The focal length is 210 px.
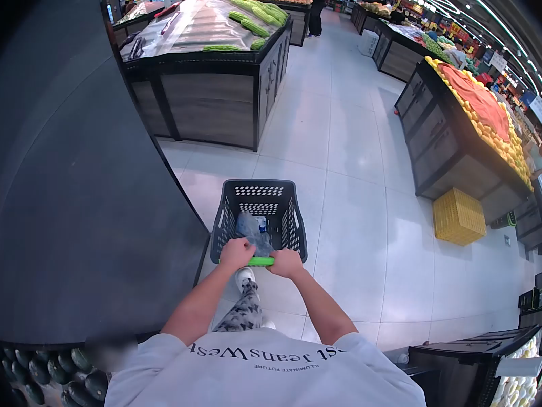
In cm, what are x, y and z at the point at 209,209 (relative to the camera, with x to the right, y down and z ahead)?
(-52.7, 4.4, 173.4)

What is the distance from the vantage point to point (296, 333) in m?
1.053

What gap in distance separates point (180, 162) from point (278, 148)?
0.889 meters

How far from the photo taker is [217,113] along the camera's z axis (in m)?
1.495

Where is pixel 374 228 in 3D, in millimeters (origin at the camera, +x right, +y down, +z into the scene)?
(851, 201, 1557)

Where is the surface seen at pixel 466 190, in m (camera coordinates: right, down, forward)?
(1.985, -0.167, 1.419)

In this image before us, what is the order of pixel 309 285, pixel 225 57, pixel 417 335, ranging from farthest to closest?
pixel 417 335 → pixel 225 57 → pixel 309 285

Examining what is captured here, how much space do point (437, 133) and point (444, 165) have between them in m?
0.336

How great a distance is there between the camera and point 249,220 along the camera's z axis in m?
1.361

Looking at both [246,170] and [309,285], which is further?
[246,170]

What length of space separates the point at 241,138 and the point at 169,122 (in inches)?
28.39

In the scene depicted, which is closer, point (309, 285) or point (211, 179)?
point (309, 285)

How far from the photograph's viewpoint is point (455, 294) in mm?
1349

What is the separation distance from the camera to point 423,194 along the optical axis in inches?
68.11

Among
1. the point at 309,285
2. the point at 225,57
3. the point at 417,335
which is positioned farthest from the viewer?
the point at 417,335

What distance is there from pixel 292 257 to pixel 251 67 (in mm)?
1149

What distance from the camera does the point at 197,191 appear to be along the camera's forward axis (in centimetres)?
176.8

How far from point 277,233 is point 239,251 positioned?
855mm

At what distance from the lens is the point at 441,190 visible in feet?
5.077

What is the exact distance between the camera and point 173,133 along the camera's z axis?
69.39 inches

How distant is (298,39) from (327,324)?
430.6cm

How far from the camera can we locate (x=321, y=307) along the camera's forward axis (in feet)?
1.321
